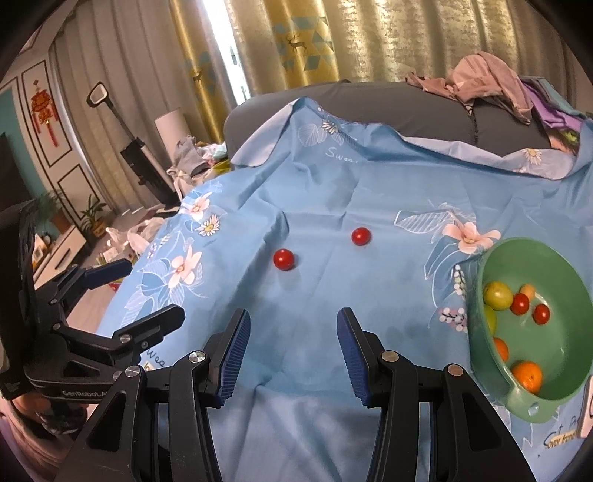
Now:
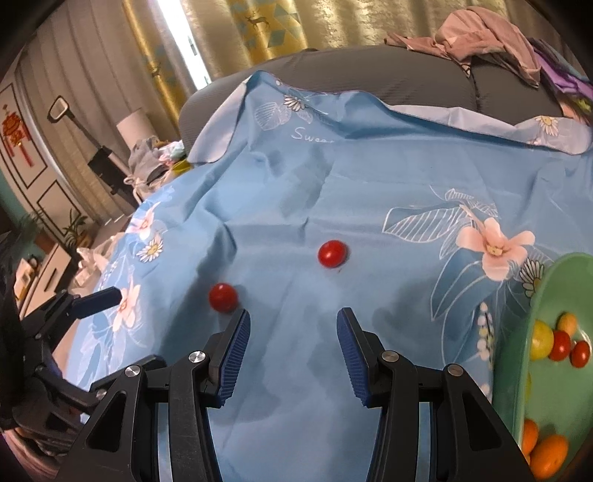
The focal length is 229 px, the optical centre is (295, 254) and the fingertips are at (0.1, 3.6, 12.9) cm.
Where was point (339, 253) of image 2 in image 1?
[365, 236]
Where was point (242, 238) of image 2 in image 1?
[294, 223]
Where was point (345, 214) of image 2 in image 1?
[369, 212]
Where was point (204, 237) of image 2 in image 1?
[263, 220]
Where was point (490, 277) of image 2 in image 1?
[463, 251]
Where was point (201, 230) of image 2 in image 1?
[258, 215]
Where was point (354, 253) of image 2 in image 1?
[375, 237]
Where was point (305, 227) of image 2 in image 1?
[343, 218]
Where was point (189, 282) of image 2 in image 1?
[257, 247]
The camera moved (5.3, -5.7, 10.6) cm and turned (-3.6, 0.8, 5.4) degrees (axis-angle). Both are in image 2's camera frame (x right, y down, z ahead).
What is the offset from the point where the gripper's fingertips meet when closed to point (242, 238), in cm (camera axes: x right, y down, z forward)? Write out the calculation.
Same point in image 1: (294, 223)
Lens distortion: small
With the camera's turn undone = (294, 223) rotated by (3.6, -0.8, -5.4) degrees = (287, 209)
Parallax in x = 287 − 242 = 45 px
Pixels from centre = 287 − 295 = -8 px
Depth = (focal length × move right − pixels from centre × move ahead) ÷ parallax = (229 × 5.3 − (-8) × 10.6) ÷ 45 = (1213.7 − (-84.8)) ÷ 45 = 1298.5 ÷ 45 = 28.9 cm
Right of the camera ≈ -6.8 cm
Down from the camera ≈ -2.0 cm
Offset = (right, down, depth) − fingertips = (-6.8, -2.0, 28.9) − (0.1, 3.6, 12.9) = (-6.9, -5.6, 16.0) cm
Would the fingertips close on that exact spot? no
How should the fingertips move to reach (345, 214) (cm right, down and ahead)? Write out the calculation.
Same point in image 1: (369, 212)
Lens distortion: too large to triangulate
Depth by eye ≈ 23.7 cm
Right of the camera = (x − centre x) × depth ÷ focal length = (345 − 295) × 23.7 ÷ 229 = 5.2 cm
Down from the camera = (y − centre y) × depth ÷ focal length = (214 − 254) × 23.7 ÷ 229 = -4.1 cm
Offset = (right, down, depth) − fingertips = (5.2, -4.1, 23.7) − (0.1, 3.6, 12.9) = (5.1, -7.7, 10.8) cm
Would the fingertips close on that exact spot? no
